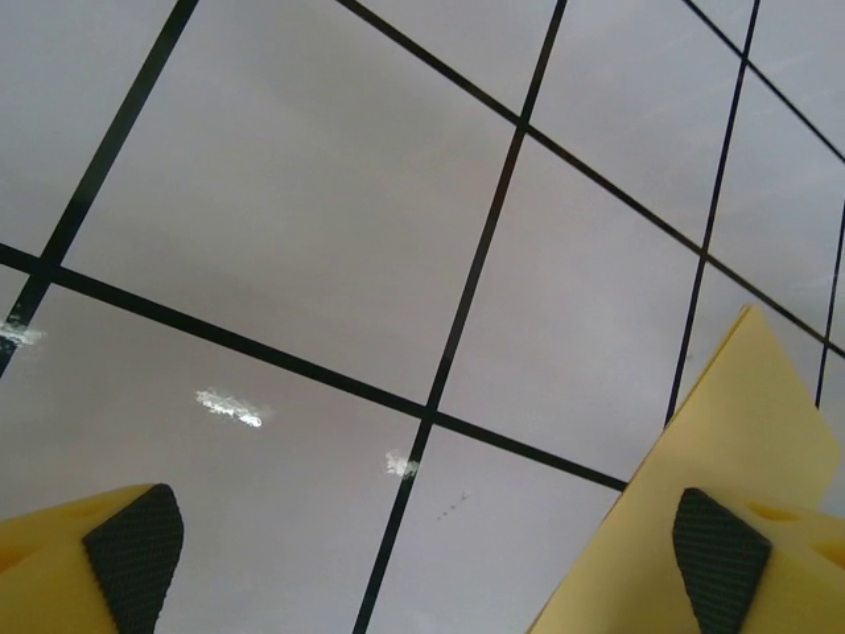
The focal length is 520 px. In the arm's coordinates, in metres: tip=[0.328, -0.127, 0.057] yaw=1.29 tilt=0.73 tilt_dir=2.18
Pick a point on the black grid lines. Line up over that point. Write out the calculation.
Black grid lines: pixel (462, 304)
Spot straight below the gripper: (333, 465)
Error right in the image ≈ 0.039 m
Error up in the image ≈ 0.045 m
Image right, in the arm's axes = (cos(yaw), sin(yaw)) = (cos(1.29), sin(1.29)) = (0.277, 0.961)
Image up, in the arm's axes = (-sin(yaw), cos(yaw)) = (-0.961, 0.277)
Move = error right * image right + error up * image up = 0.039 * (0.277, 0.961) + 0.045 * (-0.961, 0.277) = (-0.032, 0.050) m
Goal = tip + move = (0.328, -0.127) + (-0.032, 0.050) = (0.296, -0.077) m
Distance to move = sqrt((-0.032)^2 + 0.050^2) = 0.059 m
Lined up before the move (within 0.02 m)? 0.059 >= 0.02, so no
